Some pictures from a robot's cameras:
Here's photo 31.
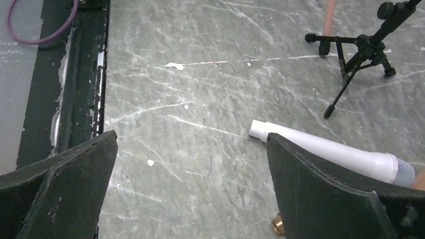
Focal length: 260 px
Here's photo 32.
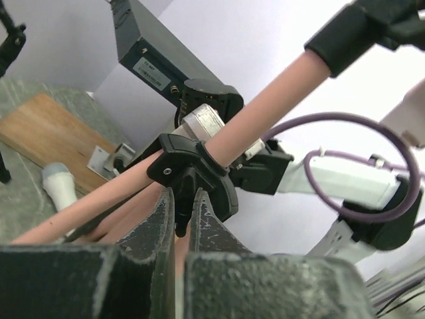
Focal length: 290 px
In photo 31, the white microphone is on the right.
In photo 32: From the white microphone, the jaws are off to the right as seen in the photo.
